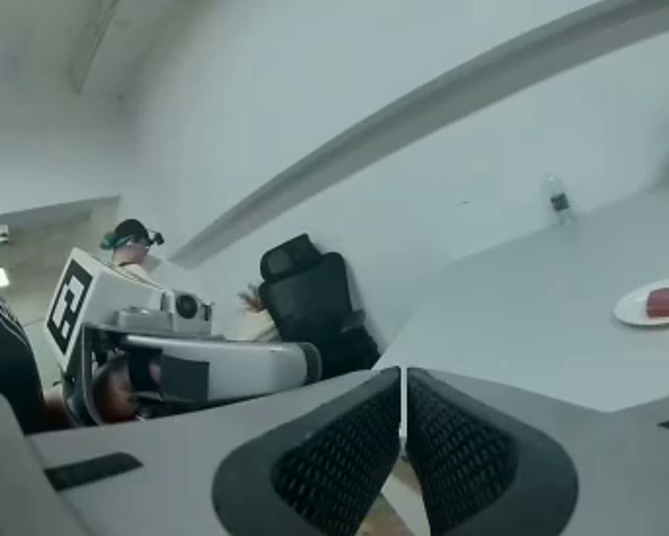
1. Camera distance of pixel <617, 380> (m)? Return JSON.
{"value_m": 0.23}
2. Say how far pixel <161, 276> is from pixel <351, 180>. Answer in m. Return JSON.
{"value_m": 1.84}
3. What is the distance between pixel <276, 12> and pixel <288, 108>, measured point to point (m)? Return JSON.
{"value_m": 0.49}
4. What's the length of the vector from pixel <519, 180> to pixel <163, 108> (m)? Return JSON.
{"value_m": 2.16}
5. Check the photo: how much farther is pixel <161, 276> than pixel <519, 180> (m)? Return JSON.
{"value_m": 1.41}
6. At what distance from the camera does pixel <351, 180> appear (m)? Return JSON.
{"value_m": 1.30}
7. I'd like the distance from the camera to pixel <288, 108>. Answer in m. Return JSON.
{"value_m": 1.23}
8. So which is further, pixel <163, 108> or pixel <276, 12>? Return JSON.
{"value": "pixel <163, 108>"}
